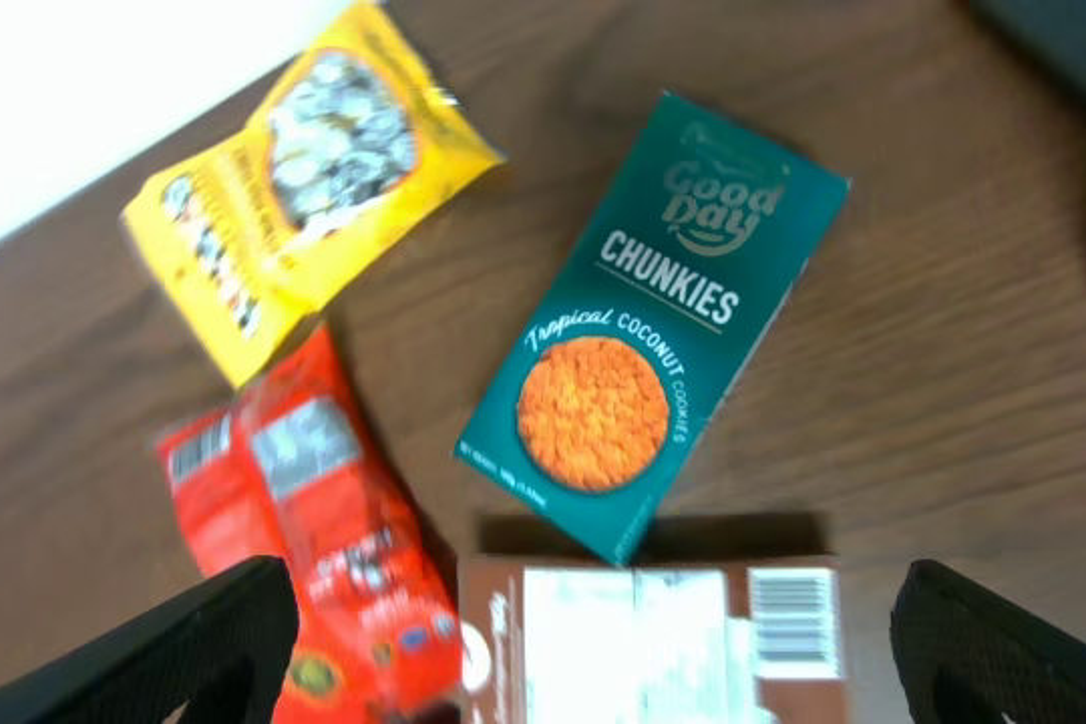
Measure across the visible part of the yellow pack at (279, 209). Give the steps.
True size: about 16.6 cm
Opposite edges: (174, 300), (432, 79)
Size in pixels = sqrt((432 - 174)^2 + (300 - 79)^2) = 340 px
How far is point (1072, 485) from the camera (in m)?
0.238
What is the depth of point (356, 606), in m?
0.268
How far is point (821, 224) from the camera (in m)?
0.227
